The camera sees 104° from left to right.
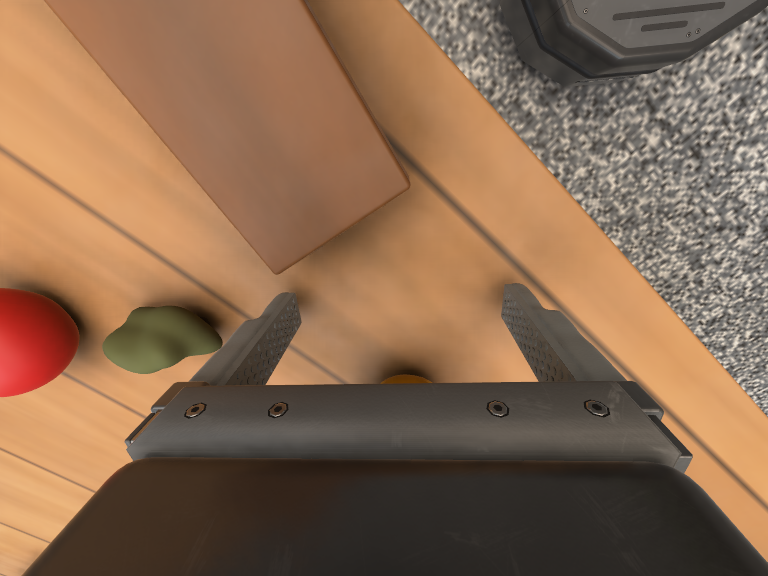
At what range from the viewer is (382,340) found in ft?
0.602

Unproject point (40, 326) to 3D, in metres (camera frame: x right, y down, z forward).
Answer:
(-0.187, 0.021, 0.163)

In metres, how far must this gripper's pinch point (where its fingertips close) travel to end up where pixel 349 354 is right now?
0.051

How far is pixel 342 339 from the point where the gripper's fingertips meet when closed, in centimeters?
4.6

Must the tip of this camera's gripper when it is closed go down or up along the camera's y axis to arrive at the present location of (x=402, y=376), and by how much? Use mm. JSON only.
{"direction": "down", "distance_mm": 45}

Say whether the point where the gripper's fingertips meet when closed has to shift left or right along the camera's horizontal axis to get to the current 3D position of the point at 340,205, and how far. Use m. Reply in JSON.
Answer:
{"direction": "left", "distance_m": 0.024}

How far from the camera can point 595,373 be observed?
90mm

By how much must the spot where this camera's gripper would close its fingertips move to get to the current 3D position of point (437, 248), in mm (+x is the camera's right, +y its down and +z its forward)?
(21, -30, -7)

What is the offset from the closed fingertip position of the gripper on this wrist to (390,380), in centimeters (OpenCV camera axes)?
(-0.4, 4.6, 1.5)

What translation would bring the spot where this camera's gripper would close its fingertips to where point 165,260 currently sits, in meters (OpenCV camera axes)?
(-0.131, -0.024, 0.006)

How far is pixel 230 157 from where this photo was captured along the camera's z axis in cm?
11.1

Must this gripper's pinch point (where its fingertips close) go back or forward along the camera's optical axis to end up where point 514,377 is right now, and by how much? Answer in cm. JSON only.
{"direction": "forward", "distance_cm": 2.6}

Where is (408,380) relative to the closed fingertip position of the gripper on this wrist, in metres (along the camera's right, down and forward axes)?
(0.007, 0.045, 0.011)

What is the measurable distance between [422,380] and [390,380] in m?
0.019

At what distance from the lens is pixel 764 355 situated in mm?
1157

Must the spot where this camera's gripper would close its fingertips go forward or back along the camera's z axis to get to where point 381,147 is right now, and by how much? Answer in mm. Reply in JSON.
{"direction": "back", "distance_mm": 57}

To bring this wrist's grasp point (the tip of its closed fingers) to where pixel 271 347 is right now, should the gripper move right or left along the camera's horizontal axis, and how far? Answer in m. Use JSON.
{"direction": "left", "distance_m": 0.058}

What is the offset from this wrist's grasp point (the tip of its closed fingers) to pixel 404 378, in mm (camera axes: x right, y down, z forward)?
(5, 45, 13)
